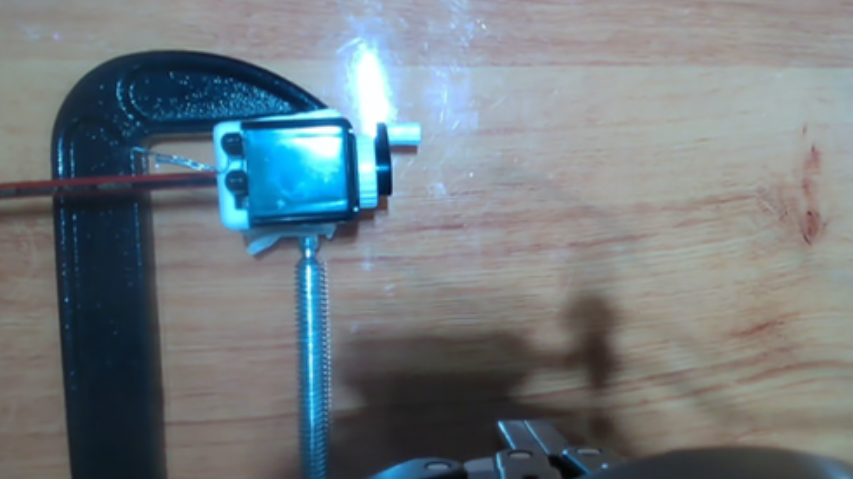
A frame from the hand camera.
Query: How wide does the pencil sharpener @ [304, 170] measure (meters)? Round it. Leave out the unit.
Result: 0.05
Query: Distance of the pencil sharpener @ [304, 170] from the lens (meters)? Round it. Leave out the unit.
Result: 0.33
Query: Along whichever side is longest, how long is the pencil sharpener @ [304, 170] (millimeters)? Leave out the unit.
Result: 77
